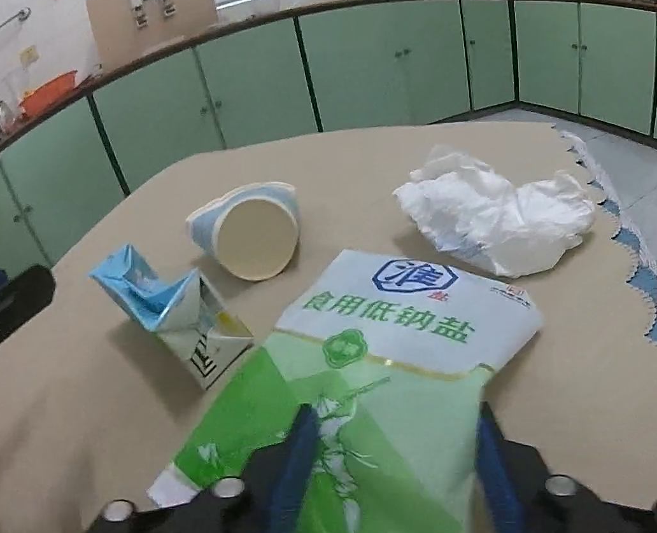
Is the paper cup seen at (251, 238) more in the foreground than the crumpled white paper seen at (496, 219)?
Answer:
No
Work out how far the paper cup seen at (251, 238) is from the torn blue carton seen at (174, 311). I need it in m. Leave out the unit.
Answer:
0.080
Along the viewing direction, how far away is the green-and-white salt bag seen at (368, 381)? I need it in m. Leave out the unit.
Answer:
0.117
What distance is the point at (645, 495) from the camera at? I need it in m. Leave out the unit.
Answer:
0.079
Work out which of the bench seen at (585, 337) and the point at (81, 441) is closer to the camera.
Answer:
bench seen at (585, 337)
